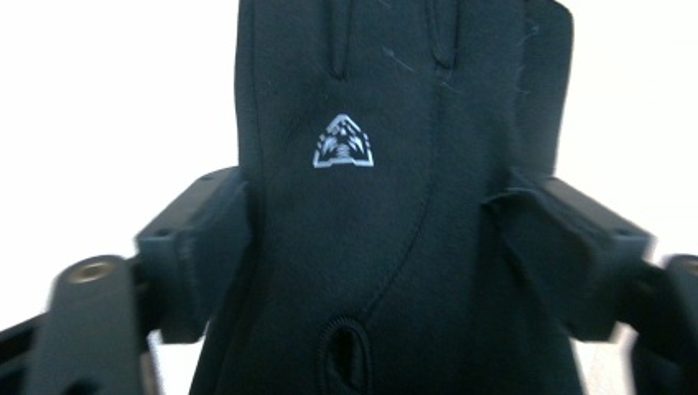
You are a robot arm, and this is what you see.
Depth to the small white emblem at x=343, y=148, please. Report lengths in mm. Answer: 103 millimetres from the camera.
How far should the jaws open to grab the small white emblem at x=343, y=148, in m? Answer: 0.014 metres or so.
